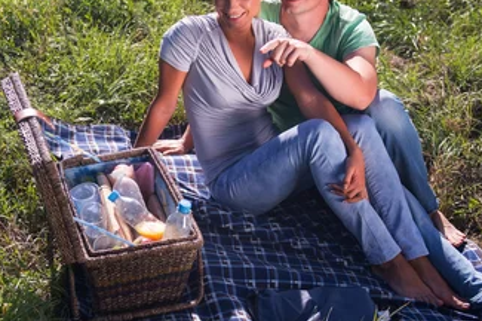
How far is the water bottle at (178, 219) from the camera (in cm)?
292.4
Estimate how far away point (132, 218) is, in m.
3.090
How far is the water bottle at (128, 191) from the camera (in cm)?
316.5
